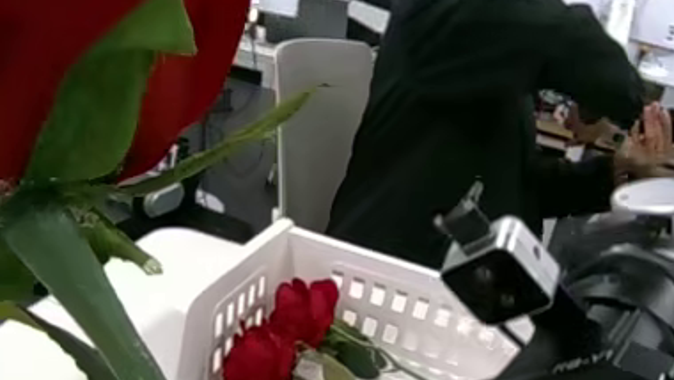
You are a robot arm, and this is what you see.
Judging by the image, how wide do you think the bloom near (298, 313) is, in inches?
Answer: My estimate is 2.4 in.
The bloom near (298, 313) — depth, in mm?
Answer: Its depth is about 696 mm.
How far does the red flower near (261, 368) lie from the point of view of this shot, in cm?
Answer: The depth is 63.2 cm.
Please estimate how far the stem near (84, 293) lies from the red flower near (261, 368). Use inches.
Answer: My estimate is 21.8 in.
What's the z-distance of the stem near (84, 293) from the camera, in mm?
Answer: That's 83 mm.
